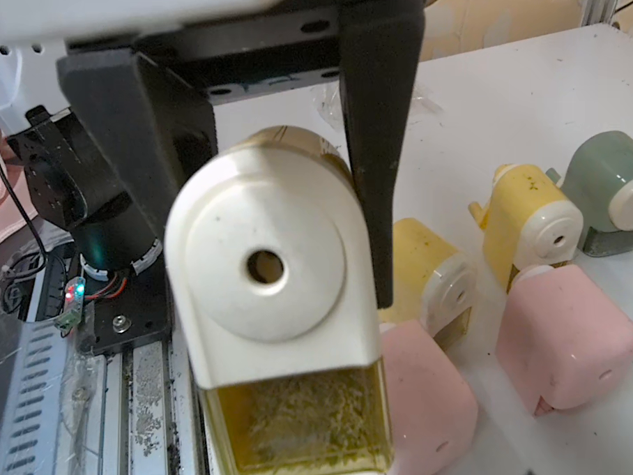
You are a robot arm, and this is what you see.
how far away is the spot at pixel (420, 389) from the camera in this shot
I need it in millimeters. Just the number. 244
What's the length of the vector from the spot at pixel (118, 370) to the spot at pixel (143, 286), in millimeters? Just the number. 73
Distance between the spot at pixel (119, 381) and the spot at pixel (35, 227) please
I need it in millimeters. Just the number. 215
